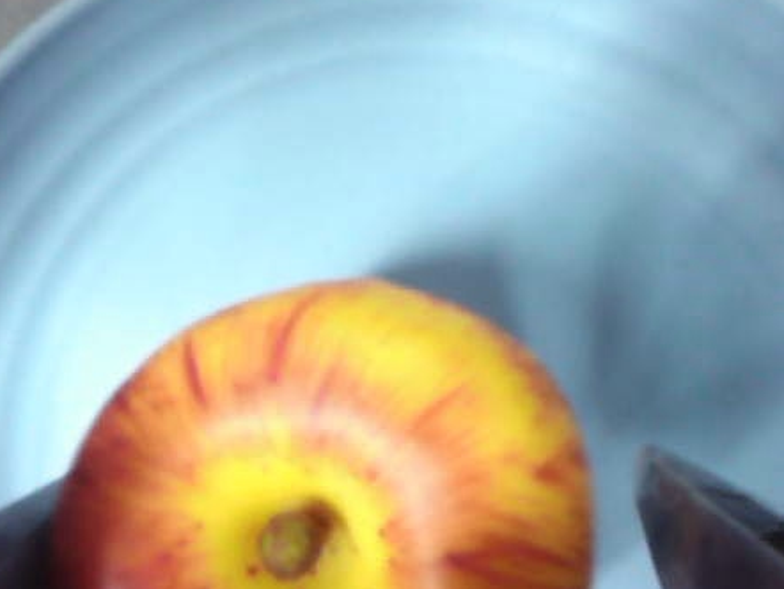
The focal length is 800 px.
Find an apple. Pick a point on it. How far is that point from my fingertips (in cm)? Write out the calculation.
Where the fingertips would meet: pixel (389, 467), depth: about 13.4 cm
Apple: pixel (330, 494), depth: about 8.5 cm
Forward = object depth - fingertip depth = 8.5 - 13.4 = -4.9 cm
Right of the fingertips: about -0.6 cm
Down from the fingertips: about -0.7 cm
Distance = sqrt(forward^2 + right^2 + down^2) = sqrt((-4.9)^2 + (-0.6)^2 + (-0.7)^2) = 5.0 cm
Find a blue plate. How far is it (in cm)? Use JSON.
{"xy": [531, 107], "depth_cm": 14.2}
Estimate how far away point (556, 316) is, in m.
0.14
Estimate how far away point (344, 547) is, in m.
0.09
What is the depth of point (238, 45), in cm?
14.2
